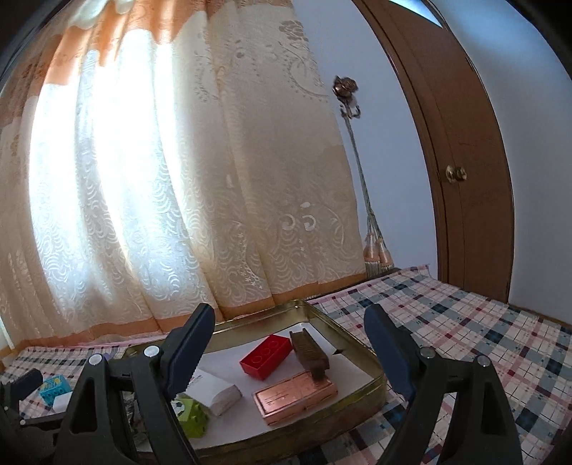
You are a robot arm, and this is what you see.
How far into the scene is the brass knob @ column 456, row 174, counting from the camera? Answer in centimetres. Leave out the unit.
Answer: 52.9
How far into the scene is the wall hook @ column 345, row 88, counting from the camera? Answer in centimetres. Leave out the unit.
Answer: 41.0
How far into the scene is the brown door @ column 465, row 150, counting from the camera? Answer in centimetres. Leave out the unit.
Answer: 48.5
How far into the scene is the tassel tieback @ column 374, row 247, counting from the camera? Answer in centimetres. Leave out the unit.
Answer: 49.0
